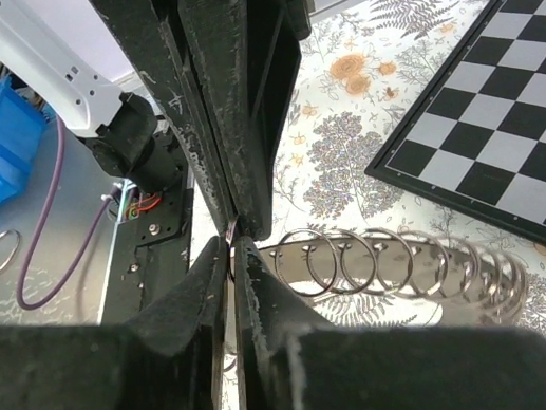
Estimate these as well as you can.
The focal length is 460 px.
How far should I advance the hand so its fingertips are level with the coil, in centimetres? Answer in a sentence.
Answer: The approach depth from the fingertips to the coil is about 8.1 centimeters.
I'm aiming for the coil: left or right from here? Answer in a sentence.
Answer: With the gripper as reference, the coil sits to the right.
